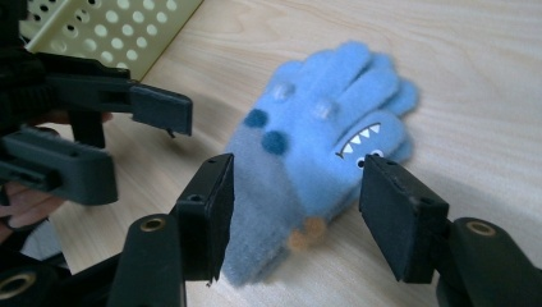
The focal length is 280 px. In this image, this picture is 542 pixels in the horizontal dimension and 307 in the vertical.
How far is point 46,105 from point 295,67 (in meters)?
0.15

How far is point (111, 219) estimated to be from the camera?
0.709 feet

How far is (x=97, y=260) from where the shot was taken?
0.675 feet

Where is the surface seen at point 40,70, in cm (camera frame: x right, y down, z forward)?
(-13.4, -4.8, 16.1)

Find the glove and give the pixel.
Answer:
(320,154)

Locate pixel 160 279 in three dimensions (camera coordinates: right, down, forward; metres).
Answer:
(-0.020, 0.023, 0.050)

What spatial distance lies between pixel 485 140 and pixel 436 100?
1.12 inches

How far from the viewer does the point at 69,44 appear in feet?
0.72

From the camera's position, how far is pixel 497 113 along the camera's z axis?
121 mm

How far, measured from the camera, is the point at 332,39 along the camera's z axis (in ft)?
0.60

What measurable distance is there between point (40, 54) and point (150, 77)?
101 mm

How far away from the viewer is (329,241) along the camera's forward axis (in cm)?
13.4

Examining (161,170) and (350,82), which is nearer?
(350,82)

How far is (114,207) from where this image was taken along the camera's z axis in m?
0.22

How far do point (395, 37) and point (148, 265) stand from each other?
0.554ft

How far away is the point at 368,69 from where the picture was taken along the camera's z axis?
148 millimetres

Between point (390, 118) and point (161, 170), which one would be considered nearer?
point (390, 118)

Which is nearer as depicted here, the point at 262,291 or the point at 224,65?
the point at 262,291
